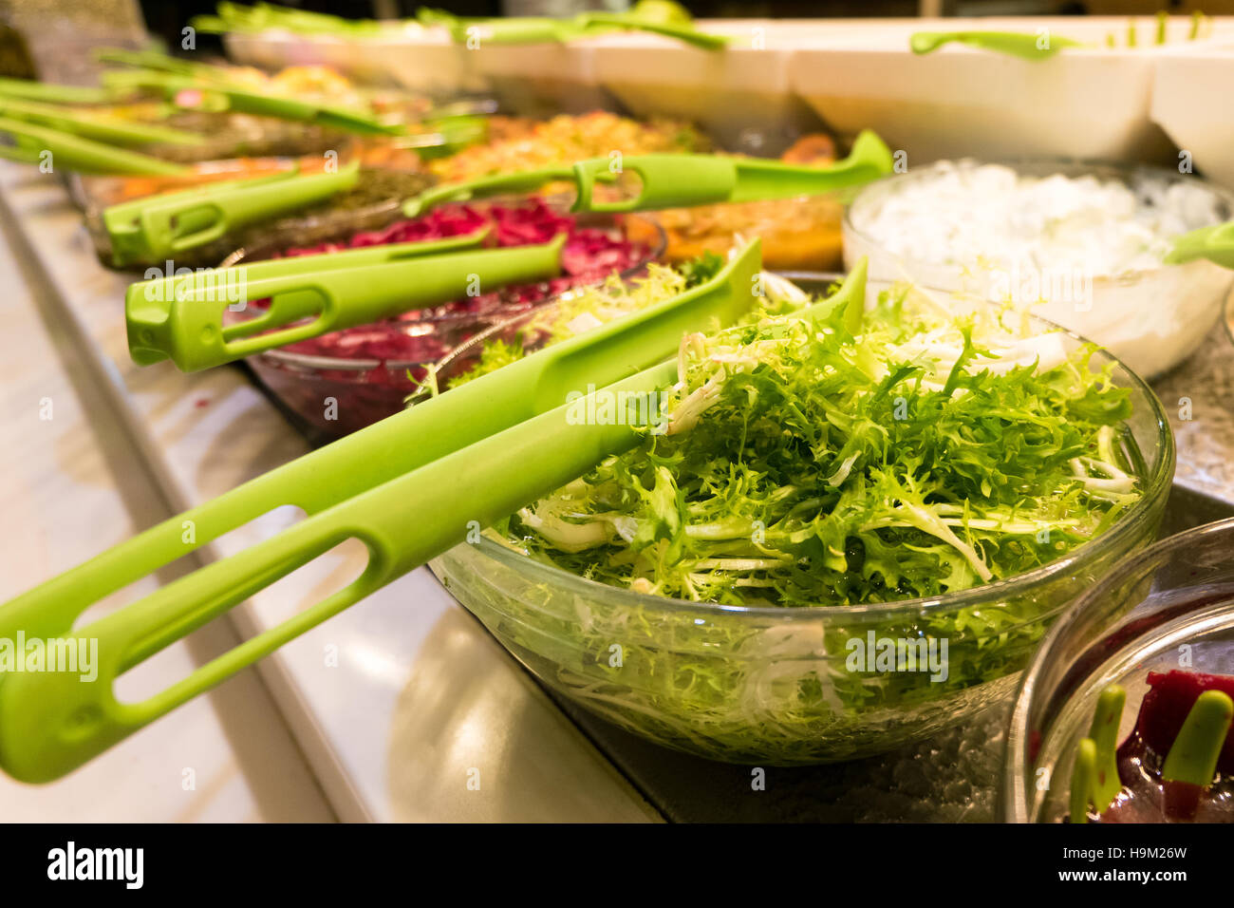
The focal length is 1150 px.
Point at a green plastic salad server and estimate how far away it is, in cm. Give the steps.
Pixel: (678, 178)
Endpoints: (403, 204), (888, 167)
Size in the image = √((888 - 403)² + (204 - 167)²) = 486 px
True size ≈ 26.2 cm
Distance from the camera = focal length × true size / size in the image = 1150 × 26.2 / 486 = 62.0 cm
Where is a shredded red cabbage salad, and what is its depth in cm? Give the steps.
Pixel: (502, 303)
Endpoints: (288, 349), (611, 231)
Size in the image = √((611 - 288)² + (349 - 231)²) = 344 px
True size ≈ 19.8 cm
Distance from the camera = focal length × true size / size in the image = 1150 × 19.8 / 344 = 66.2 cm
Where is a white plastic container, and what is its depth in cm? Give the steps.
Pixel: (990, 90)
Endpoints: (790, 79), (1149, 98)
Size in the image = √((1149 - 790)² + (98 - 79)²) = 360 px
True size ≈ 22.3 cm
Distance from the camera = focal length × true size / size in the image = 1150 × 22.3 / 360 = 71.2 cm
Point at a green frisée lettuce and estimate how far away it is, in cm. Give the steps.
Pixel: (825, 526)
Endpoints: (504, 640), (1150, 413)
Size in the image = √((1150 - 504)² + (640 - 413)²) = 685 px
True size ≈ 21.6 cm
Distance from the camera = focal length × true size / size in the image = 1150 × 21.6 / 685 = 36.3 cm
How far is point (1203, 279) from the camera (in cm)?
52.6
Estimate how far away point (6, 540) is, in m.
0.630
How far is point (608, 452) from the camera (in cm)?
36.7
